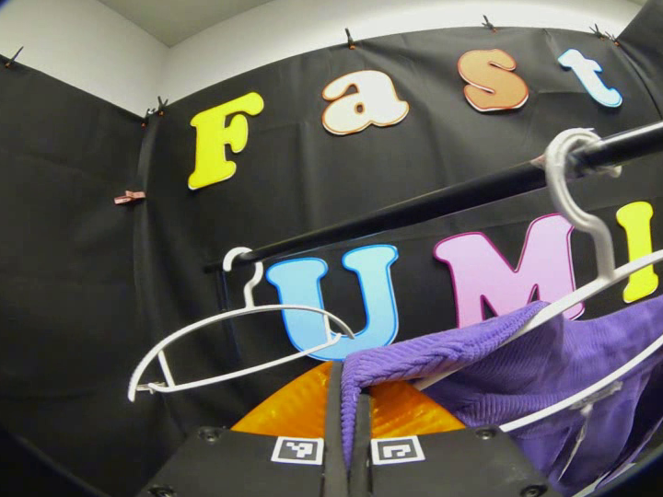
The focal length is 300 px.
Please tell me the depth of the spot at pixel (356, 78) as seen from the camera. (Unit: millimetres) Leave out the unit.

714

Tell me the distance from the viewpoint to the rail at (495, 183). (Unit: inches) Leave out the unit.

5.8

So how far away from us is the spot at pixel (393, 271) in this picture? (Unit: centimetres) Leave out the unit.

65.7

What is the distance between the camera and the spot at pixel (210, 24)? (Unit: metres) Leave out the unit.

1.323

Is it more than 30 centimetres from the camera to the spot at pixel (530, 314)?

No

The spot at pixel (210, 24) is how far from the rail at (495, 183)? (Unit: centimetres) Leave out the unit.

225.9

